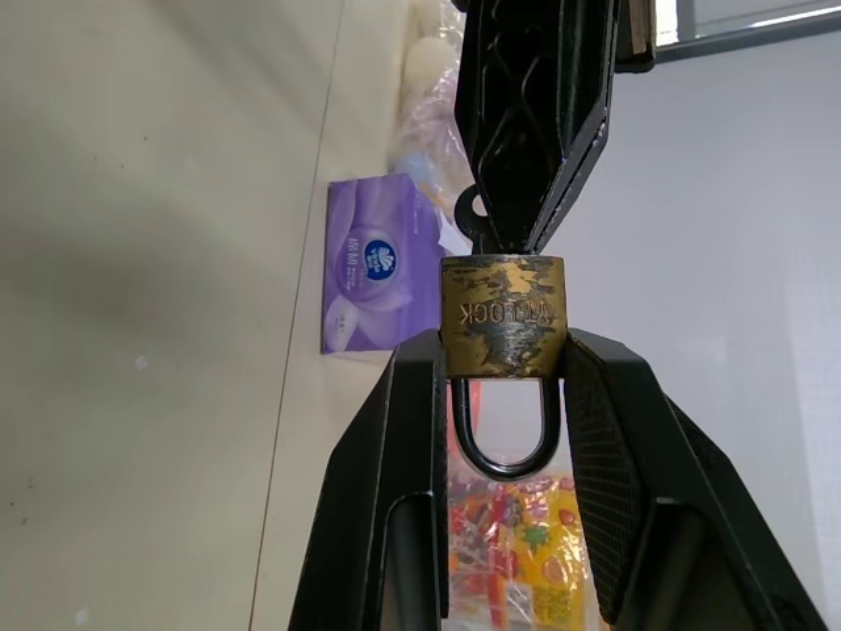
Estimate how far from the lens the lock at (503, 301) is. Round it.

Its depth is about 0.10 metres.

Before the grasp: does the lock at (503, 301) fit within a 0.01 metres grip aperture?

Nope

